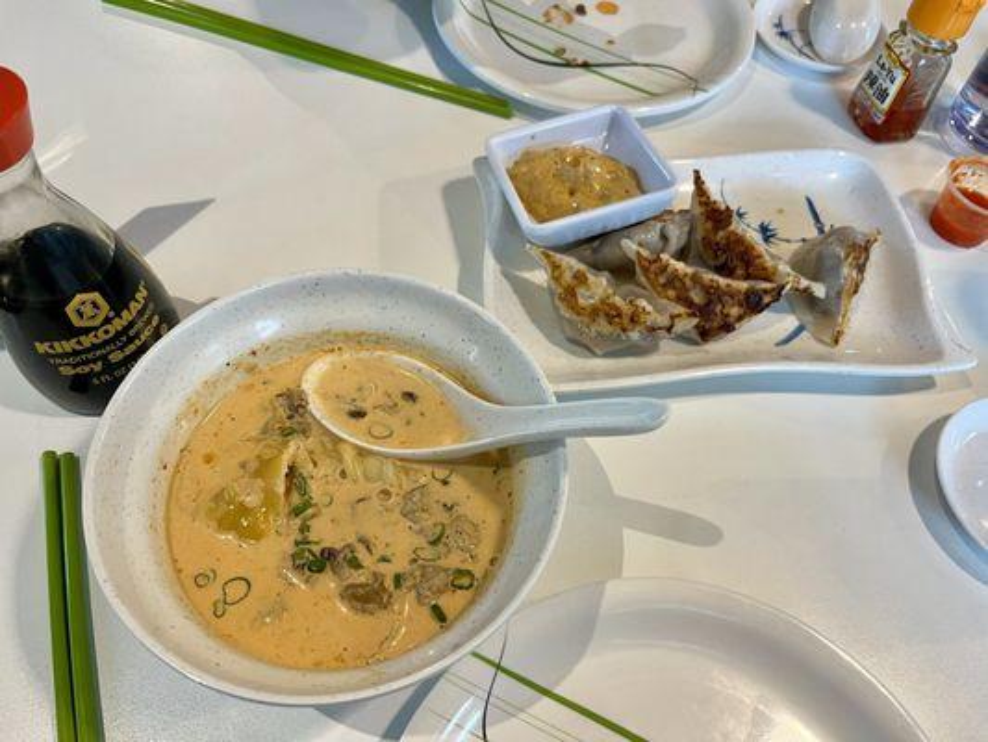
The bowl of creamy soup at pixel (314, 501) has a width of 7.1 inches.
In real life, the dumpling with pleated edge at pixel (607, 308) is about 3.1 inches long.
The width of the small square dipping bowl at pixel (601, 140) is 2.5 inches.
